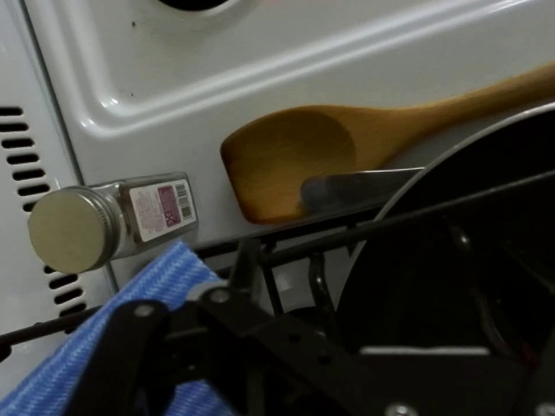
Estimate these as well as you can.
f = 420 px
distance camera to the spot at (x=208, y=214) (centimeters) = 30
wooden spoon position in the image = (x=289, y=162)
